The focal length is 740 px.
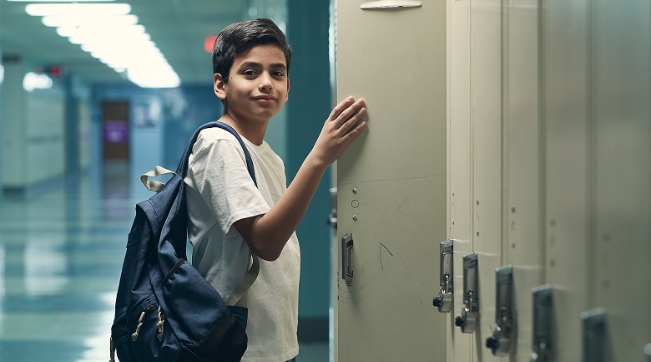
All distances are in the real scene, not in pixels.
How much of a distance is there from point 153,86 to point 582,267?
114 feet

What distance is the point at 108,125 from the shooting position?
4022 centimetres

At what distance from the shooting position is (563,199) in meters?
1.12

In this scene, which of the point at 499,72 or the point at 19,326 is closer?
the point at 499,72

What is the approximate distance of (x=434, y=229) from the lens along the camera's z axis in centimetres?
222

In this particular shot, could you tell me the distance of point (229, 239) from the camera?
6.00 feet

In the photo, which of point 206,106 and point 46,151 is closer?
point 46,151

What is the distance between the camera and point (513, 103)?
1398mm

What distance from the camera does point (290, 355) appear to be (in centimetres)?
189

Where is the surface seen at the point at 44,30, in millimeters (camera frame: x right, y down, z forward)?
(-5761, -3082, 15203)

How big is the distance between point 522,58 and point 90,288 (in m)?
6.67

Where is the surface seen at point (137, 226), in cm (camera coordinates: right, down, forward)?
(-47, 11, 184)

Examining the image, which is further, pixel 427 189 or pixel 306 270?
pixel 306 270

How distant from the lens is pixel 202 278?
5.75ft

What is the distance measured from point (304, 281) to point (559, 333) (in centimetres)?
462

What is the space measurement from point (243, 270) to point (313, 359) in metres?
3.51

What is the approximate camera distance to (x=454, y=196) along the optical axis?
6.61 ft

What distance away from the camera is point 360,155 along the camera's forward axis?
2180mm

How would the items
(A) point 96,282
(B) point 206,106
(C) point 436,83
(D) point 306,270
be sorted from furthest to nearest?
(B) point 206,106
(A) point 96,282
(D) point 306,270
(C) point 436,83

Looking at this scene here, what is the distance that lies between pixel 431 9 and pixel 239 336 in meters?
1.13

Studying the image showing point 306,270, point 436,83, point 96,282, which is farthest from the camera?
point 96,282

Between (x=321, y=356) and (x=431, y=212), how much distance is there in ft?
10.8

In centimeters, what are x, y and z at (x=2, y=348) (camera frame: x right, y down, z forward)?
(-228, 118, 525)
